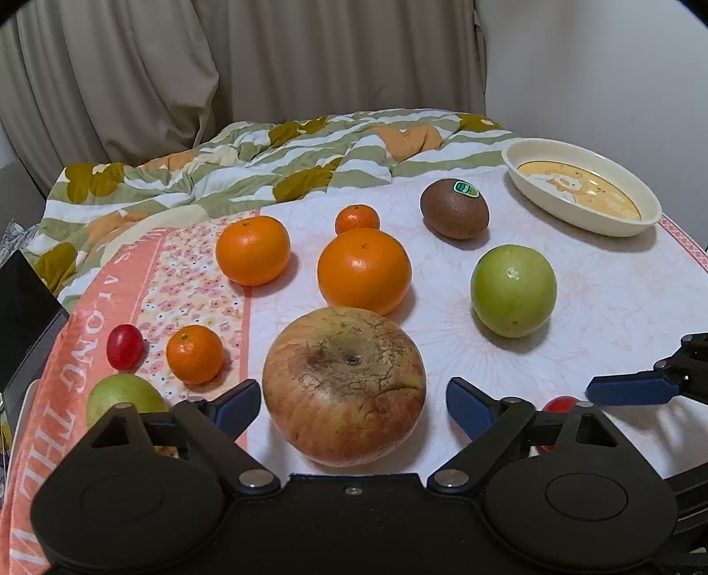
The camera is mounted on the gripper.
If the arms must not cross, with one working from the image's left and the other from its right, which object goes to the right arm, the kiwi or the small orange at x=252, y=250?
The kiwi.
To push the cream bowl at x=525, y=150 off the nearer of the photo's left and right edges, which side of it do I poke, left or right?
Left.
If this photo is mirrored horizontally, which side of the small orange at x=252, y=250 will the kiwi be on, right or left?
Left.
